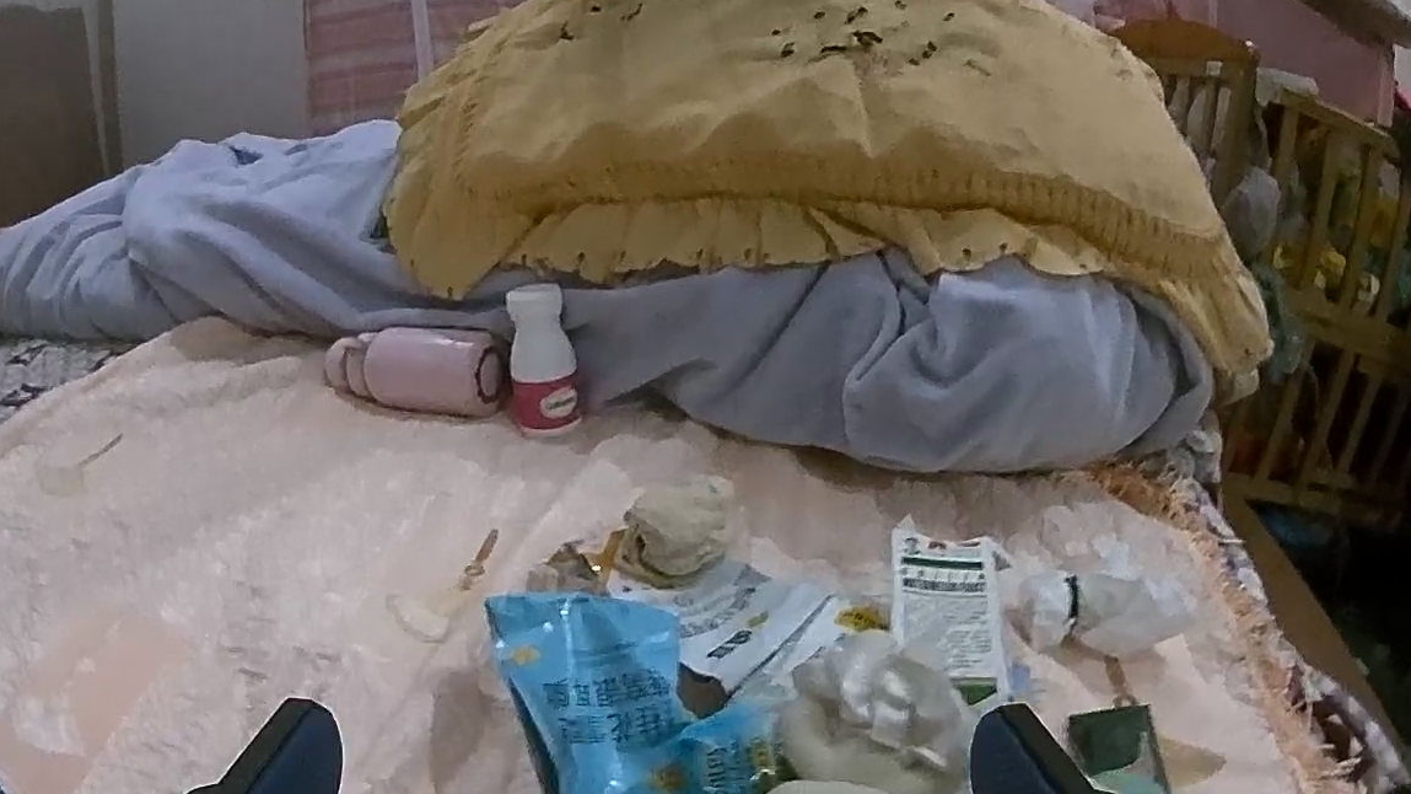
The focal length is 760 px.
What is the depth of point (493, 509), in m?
0.472
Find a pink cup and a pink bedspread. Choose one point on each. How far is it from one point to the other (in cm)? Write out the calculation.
Pink cup: pixel (423, 368), depth: about 56.3 cm
Pink bedspread: pixel (202, 564), depth: about 40.9 cm
Offset in the image plane: about 17.5 cm
Depth offset = 56.3 - 40.9 = 15.4 cm
Distance = sqrt(offset in the image plane^2 + depth offset^2) = sqrt(17.5^2 + 15.4^2) = 23.3 cm
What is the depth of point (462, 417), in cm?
57.2
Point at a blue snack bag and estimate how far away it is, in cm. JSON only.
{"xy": [588, 687], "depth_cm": 29.3}
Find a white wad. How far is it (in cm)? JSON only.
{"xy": [1110, 607], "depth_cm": 33.3}
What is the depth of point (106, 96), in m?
1.403
